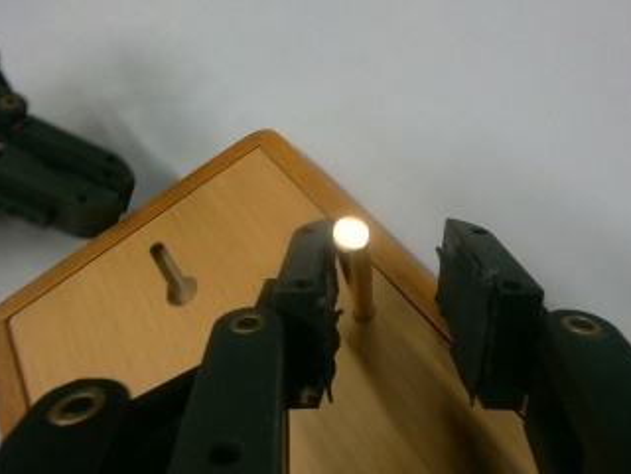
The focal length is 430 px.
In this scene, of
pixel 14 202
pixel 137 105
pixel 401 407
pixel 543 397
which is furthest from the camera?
pixel 137 105

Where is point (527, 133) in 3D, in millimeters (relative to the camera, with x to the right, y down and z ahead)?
(83, -40, 161)

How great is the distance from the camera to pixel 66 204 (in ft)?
0.49

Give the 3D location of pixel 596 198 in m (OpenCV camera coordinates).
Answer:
(0.097, -0.013, 0.140)

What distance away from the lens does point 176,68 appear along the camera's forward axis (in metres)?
0.24

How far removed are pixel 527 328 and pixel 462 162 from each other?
0.347ft

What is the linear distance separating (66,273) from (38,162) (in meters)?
0.04

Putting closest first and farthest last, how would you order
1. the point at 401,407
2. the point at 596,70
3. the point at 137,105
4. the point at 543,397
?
the point at 543,397, the point at 401,407, the point at 596,70, the point at 137,105

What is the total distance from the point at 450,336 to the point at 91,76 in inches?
9.94

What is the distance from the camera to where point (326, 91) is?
0.20 meters

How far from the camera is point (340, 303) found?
0.12m

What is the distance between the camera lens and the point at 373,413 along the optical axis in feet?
0.34

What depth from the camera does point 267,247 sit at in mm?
137

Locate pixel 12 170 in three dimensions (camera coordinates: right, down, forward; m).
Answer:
(-0.097, -0.021, 0.144)

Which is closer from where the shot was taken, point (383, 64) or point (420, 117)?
point (420, 117)

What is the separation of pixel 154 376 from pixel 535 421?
9.8 centimetres

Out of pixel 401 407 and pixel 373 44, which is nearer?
pixel 401 407

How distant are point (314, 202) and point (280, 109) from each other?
0.08m

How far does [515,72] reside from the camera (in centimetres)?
18.0

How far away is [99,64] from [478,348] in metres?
0.27

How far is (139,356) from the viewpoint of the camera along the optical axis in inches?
5.02

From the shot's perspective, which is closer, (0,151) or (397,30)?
(0,151)

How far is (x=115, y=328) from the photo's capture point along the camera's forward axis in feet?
0.44
